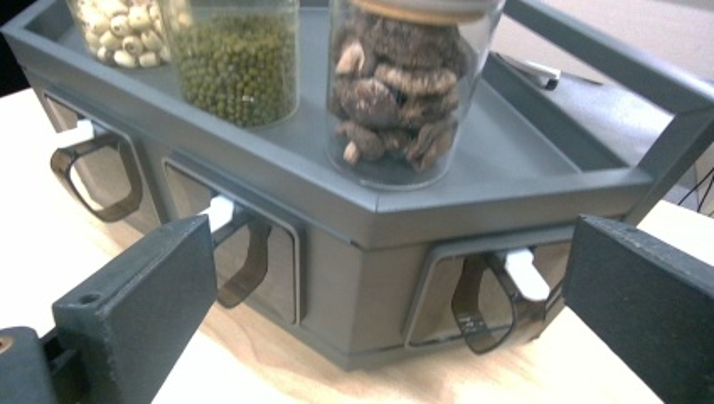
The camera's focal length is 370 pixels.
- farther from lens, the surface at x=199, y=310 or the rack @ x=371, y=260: the rack @ x=371, y=260
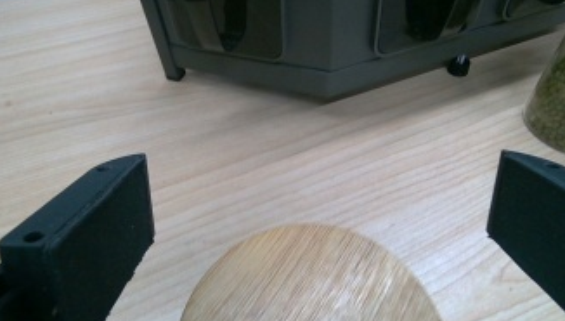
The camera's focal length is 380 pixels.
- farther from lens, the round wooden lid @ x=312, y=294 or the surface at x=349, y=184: the surface at x=349, y=184
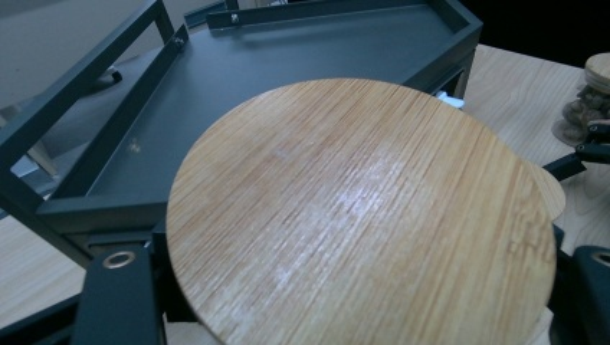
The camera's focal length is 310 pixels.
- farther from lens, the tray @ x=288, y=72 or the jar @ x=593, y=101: the jar
